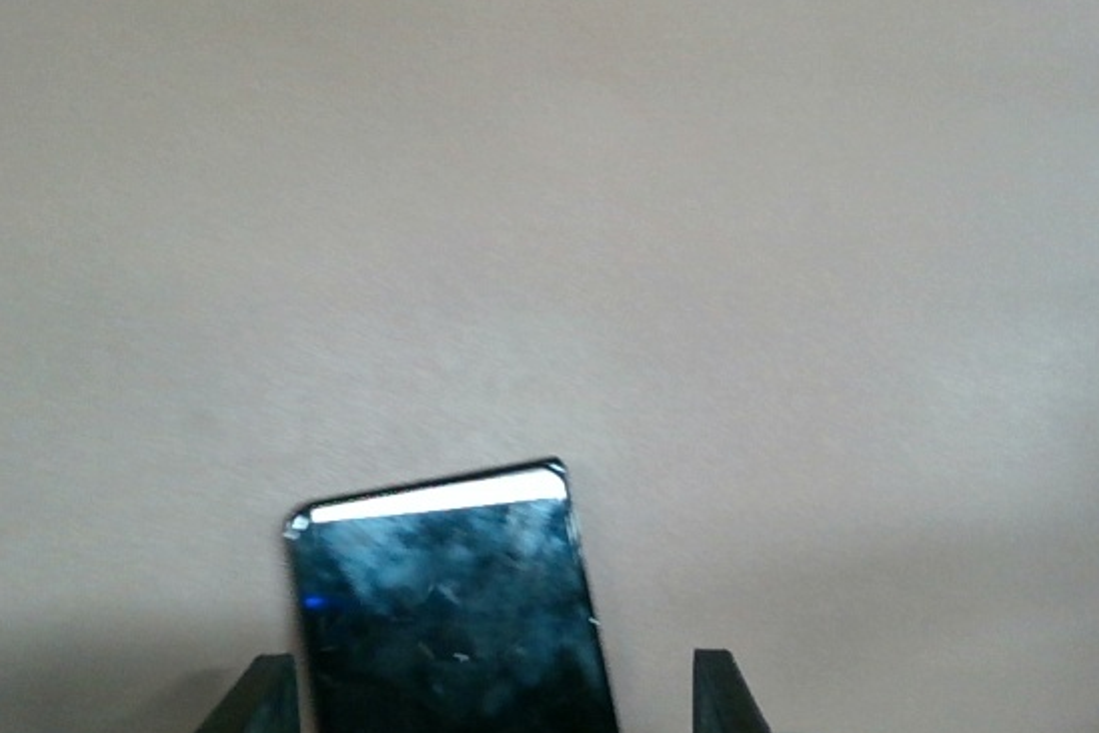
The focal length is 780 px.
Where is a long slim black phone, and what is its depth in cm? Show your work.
Pixel: (453, 655)
Endpoints: (315, 707), (601, 656)
Size in the image = sqrt((601 - 315)^2 + (707 - 656)^2) = 291 px
Real size: about 7.3 cm
Depth = focal length * real size / size in the image = 780 * 7.3 / 291 = 19.6 cm
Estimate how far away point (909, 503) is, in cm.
24.8
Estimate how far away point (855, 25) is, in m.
0.286
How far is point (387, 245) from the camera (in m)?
0.216
